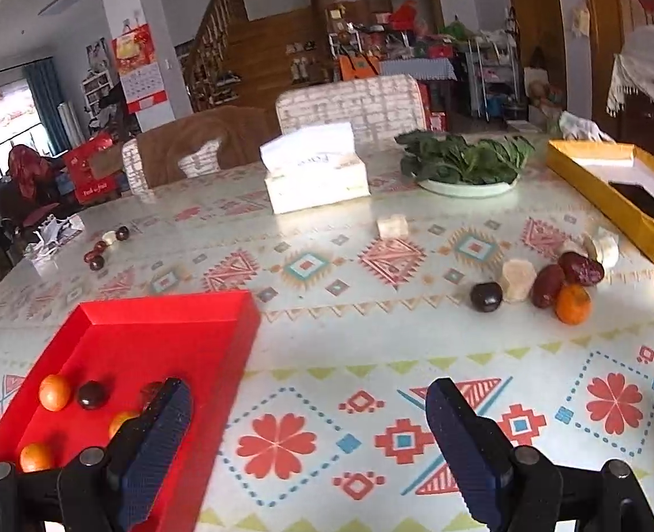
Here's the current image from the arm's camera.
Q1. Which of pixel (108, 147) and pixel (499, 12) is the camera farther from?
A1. pixel (499, 12)

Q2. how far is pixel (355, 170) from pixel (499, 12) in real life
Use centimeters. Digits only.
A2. 442

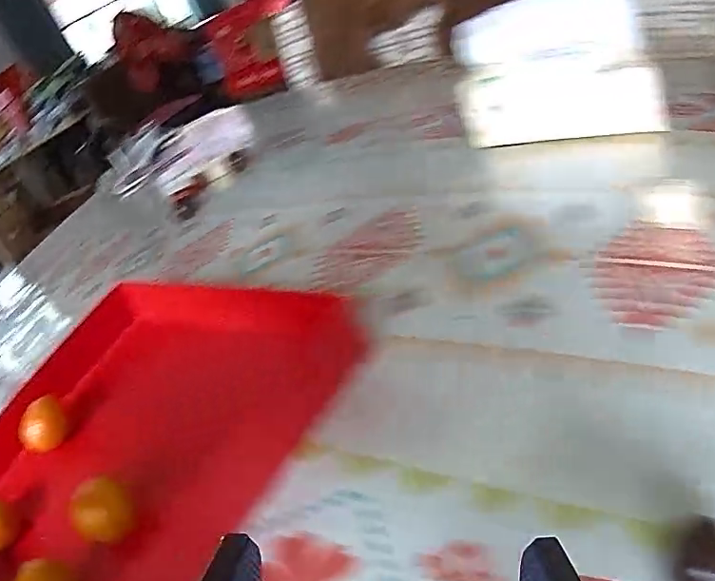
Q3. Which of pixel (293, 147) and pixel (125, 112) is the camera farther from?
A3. pixel (125, 112)

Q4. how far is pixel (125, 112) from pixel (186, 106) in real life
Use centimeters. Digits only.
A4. 40

